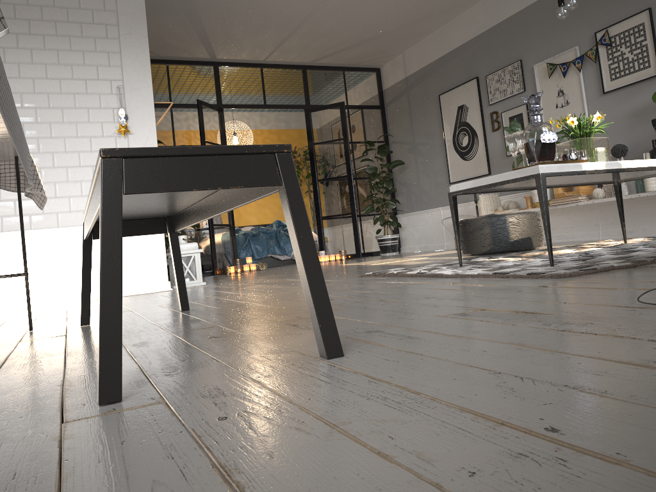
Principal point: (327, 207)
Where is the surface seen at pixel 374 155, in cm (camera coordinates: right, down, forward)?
(74, -82, 897)

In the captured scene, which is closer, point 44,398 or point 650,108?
point 44,398

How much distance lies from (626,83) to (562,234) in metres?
1.67

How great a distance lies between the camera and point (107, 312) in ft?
3.28

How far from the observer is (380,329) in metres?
1.46

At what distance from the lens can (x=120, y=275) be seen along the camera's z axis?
1.02 m

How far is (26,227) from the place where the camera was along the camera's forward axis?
435 centimetres

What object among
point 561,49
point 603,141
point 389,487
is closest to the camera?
point 389,487

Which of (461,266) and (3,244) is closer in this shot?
(461,266)

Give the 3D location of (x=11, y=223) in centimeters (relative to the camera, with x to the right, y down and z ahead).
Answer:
(-241, 13, 431)

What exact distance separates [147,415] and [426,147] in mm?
7583

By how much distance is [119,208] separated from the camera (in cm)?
105

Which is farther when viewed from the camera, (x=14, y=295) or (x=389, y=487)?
(x=14, y=295)

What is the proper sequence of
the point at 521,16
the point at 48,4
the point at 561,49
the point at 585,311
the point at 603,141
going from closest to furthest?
the point at 585,311 < the point at 603,141 < the point at 48,4 < the point at 561,49 < the point at 521,16

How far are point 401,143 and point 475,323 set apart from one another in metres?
7.52

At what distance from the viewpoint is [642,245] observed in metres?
3.57

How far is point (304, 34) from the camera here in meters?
7.41

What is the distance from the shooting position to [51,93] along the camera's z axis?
4.53 m

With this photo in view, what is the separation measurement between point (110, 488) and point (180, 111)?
24.8 ft

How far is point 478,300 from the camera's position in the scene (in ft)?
6.07

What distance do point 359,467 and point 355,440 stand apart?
8cm

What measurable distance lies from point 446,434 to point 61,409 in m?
0.71

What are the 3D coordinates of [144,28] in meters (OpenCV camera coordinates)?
(-1.58, -1.54, 4.89)
